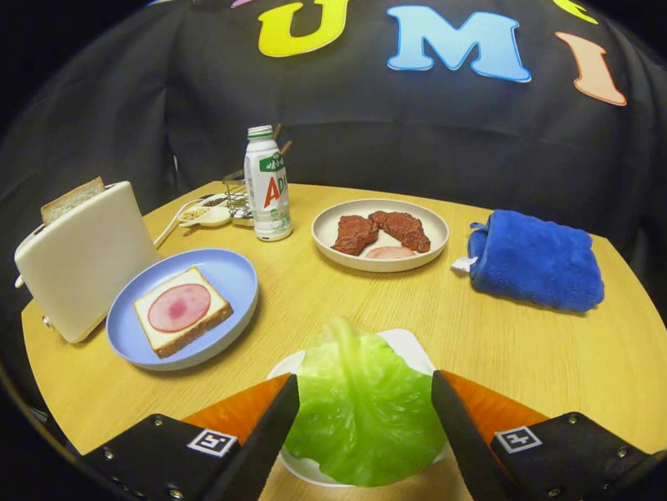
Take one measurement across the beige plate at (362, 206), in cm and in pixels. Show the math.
True span ≈ 18.7 cm
Edge pixels: (313, 235), (448, 235)
Span in pixels = 448 - 313 = 135 px
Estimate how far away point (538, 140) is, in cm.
47.2
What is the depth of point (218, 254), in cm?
31.1
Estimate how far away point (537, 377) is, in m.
0.180
